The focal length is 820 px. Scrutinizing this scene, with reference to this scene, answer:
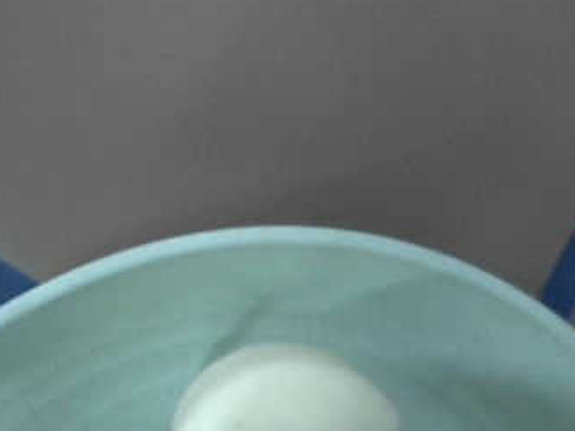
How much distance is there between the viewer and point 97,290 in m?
0.145

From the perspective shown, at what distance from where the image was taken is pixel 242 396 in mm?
141

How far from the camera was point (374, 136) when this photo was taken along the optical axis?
0.621 feet

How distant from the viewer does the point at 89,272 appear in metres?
0.142

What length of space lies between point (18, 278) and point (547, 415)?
117 mm

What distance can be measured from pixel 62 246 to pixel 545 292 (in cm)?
11.3

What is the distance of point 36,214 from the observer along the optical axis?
16.6cm

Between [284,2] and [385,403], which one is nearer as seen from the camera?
[385,403]

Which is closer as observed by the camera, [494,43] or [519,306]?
[519,306]

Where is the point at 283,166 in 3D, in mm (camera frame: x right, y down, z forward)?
(-1, -11, 182)

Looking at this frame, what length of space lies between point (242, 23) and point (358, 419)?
8.9 centimetres

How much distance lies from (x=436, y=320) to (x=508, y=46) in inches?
2.77

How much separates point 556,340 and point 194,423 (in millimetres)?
78

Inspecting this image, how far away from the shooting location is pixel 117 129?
172 mm

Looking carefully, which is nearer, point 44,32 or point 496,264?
point 44,32

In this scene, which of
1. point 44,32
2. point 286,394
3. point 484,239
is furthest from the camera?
point 484,239

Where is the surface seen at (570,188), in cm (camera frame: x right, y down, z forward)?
(6.7, -0.6, 20.3)

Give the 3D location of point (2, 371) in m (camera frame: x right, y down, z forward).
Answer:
(-0.053, 0.029, 0.147)

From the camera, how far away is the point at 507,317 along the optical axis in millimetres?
170

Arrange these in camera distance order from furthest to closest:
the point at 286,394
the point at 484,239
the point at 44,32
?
the point at 484,239
the point at 44,32
the point at 286,394

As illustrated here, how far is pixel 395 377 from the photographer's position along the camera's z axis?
0.180 meters

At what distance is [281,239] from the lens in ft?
0.496

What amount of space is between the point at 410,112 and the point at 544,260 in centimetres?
4.8
